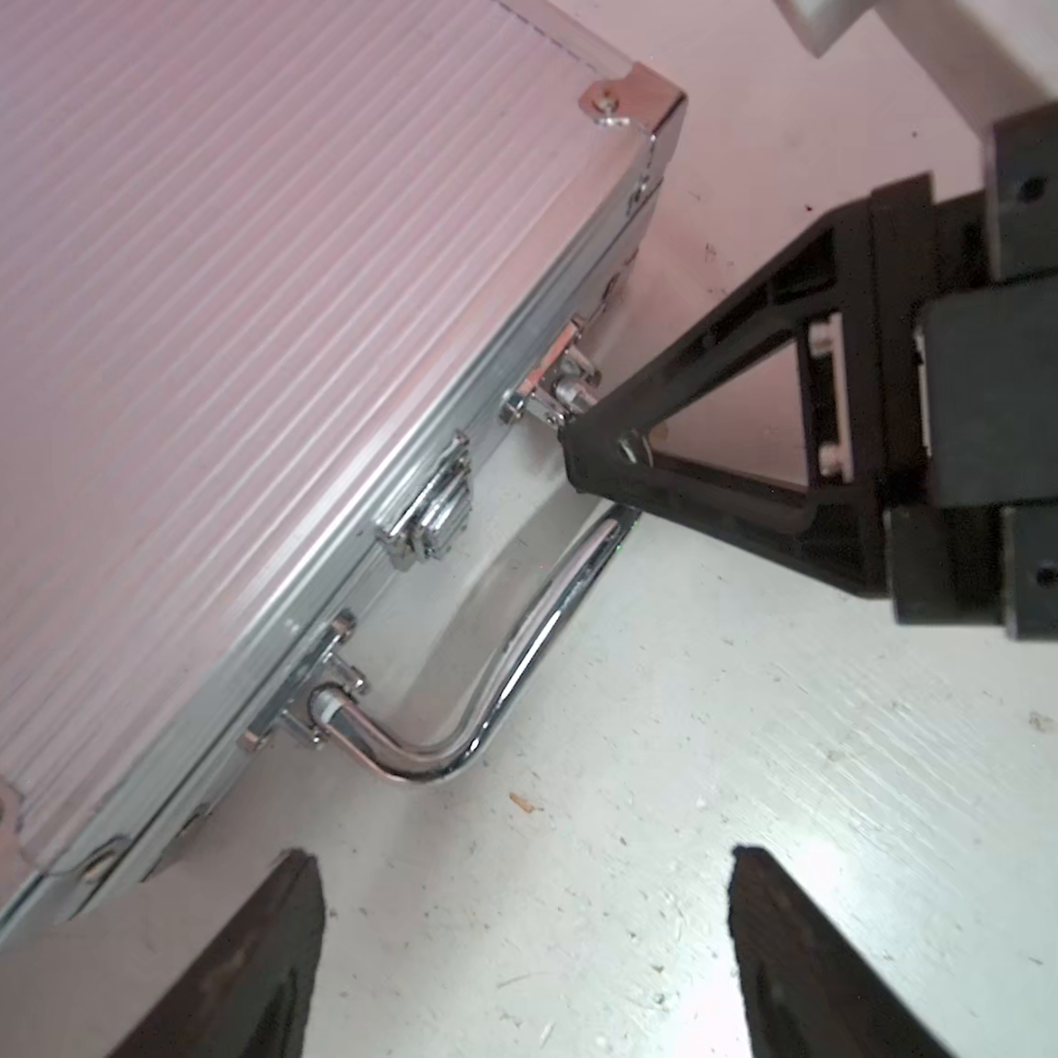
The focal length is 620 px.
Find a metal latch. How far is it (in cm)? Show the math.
Position in the image: (425, 530)
Edge pixels: (393, 564), (470, 469)
Size in the image = √((470 - 393)² + (564 - 469)²) = 122 px
Real size ≈ 2.7 cm
Depth = focal length × real size / size in the image = 620 × 2.7 / 122 = 13.7 cm
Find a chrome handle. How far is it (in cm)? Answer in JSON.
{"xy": [418, 764], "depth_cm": 15.4}
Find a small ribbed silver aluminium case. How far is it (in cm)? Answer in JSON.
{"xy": [94, 289], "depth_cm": 12.2}
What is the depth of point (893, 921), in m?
0.163
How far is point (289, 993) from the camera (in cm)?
8.6
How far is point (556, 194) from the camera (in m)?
0.136
